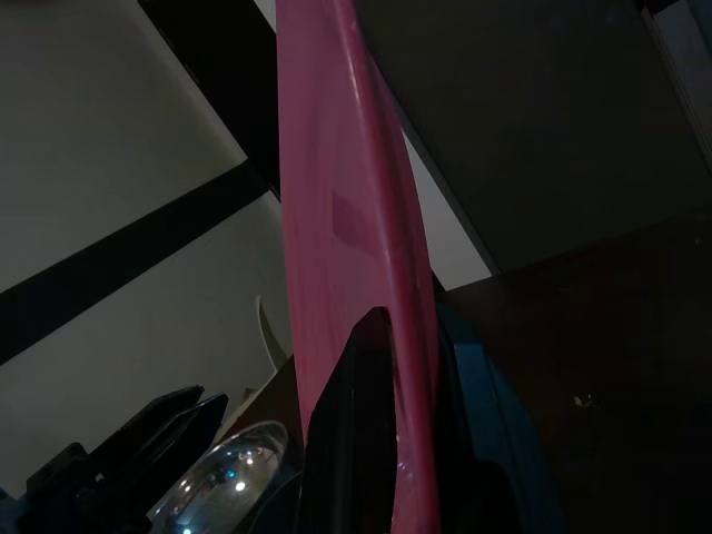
the spot at [617, 298] camera range:
16.1 in.
farther-by the spot at [446, 218] vs the spot at [323, 172]:
37.8 in.
depth of the spot at [602, 328]:
15.3 in.
estimated depth of the spot at [387, 164]:
2.9 in.
